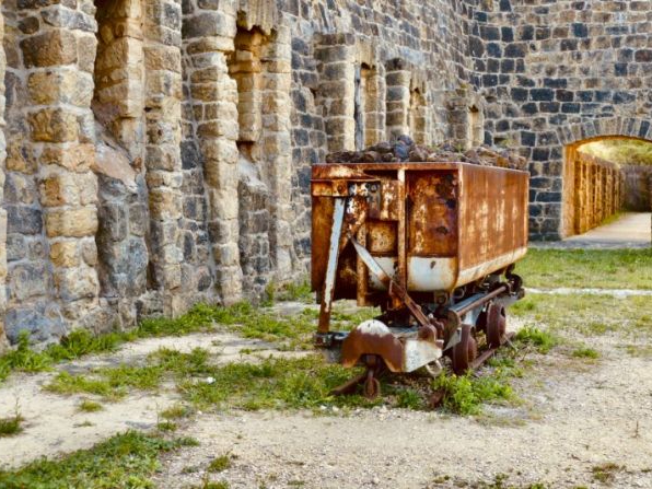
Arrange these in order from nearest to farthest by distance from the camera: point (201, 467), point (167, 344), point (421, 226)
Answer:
point (201, 467), point (421, 226), point (167, 344)

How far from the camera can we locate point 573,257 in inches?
625

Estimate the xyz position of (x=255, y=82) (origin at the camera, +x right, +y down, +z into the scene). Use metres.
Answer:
(-0.85, -1.95, 10.44)

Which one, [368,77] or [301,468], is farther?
[368,77]

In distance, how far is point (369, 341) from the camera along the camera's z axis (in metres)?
5.68

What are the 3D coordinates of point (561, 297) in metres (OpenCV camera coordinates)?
(2.94, 0.66, 10.80)

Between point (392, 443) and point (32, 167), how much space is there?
4.06 m

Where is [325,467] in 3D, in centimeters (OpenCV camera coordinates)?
(0, 117, 455)

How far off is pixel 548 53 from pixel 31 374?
16.5 meters

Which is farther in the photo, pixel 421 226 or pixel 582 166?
pixel 582 166

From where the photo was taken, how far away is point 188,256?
9.12 metres

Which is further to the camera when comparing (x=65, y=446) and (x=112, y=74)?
(x=112, y=74)

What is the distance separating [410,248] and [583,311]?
443 centimetres

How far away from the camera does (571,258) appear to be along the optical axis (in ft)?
51.5

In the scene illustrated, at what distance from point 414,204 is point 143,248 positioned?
10.4ft

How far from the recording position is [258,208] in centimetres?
1026

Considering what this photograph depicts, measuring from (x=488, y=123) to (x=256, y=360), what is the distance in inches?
569

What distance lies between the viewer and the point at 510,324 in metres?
8.95

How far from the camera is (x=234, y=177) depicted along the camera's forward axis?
962 cm

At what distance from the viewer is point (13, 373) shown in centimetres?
640

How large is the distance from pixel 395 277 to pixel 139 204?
10.1ft

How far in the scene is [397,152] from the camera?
6481mm

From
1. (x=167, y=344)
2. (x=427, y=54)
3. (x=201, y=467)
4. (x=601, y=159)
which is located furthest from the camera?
(x=601, y=159)
